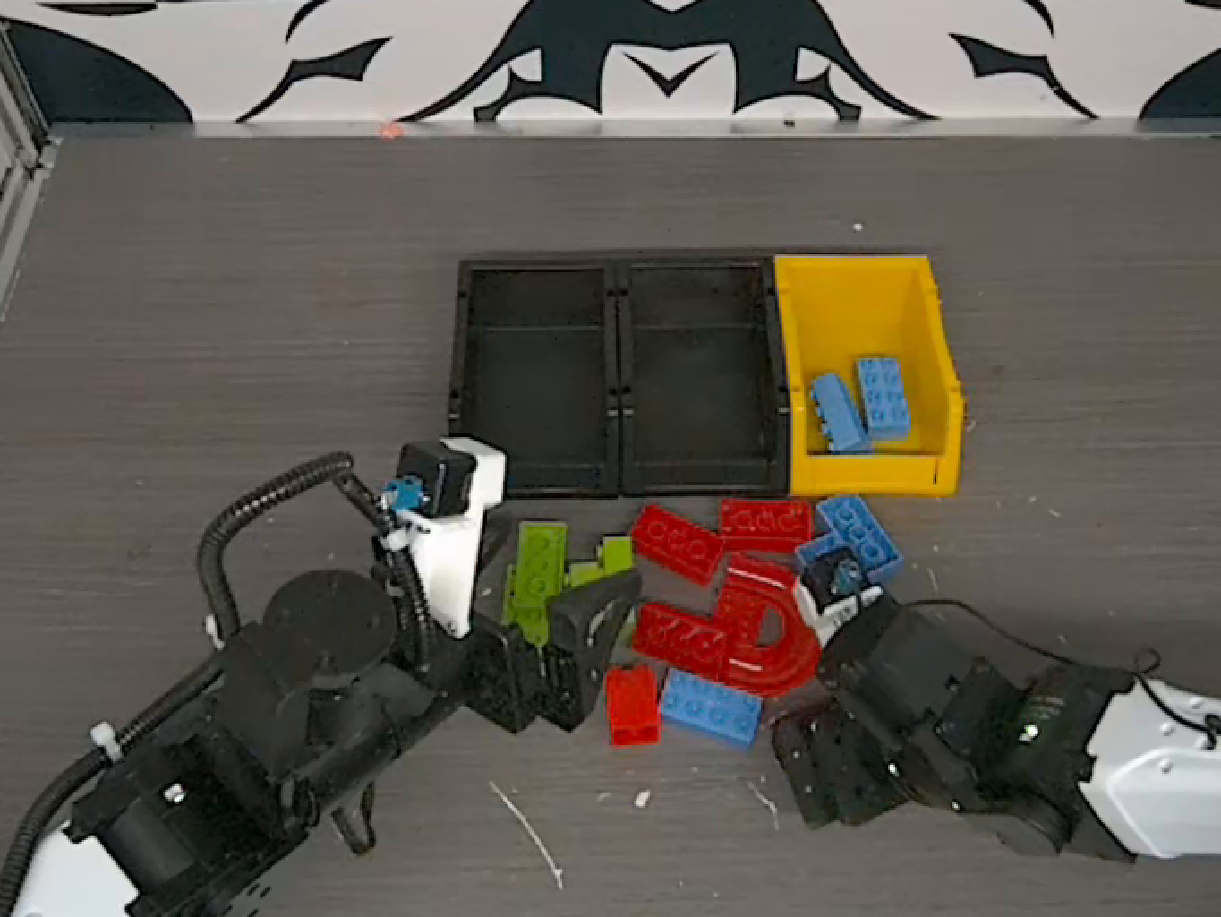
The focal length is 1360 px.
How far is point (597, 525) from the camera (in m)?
0.958
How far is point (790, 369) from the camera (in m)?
0.989
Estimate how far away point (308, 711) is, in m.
0.576
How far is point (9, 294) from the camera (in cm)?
118.9
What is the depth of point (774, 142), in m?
1.251
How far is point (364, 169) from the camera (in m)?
1.236
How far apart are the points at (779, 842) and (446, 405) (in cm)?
36.1
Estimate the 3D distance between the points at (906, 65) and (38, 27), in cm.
78.1
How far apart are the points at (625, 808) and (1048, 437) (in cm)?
42.3
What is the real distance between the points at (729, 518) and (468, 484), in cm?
35.9
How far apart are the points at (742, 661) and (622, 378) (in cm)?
21.1
